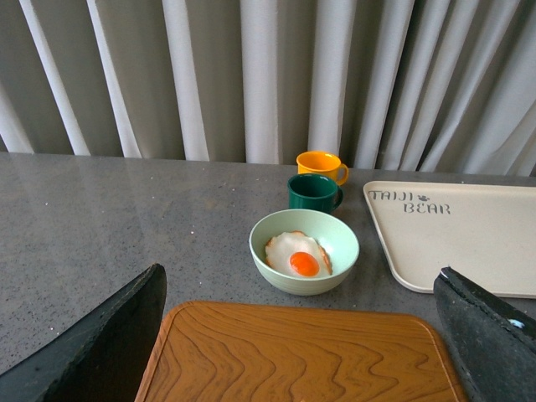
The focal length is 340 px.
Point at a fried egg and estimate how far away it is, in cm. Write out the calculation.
Location: (295, 255)
Endpoints: (266, 254), (327, 254)
Span in pixels = 327 - 266 = 61 px
Actual span ≈ 8.2 cm
Distance from the camera = focal length × actual span / span in pixels = 340 × 8.2 / 61 = 45.7 cm
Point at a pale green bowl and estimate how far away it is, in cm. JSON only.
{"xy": [337, 239], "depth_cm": 43.5}
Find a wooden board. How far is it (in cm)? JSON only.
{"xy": [219, 351], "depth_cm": 32.1}
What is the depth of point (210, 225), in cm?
51.5
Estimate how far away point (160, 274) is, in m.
0.095
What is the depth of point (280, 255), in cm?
41.9
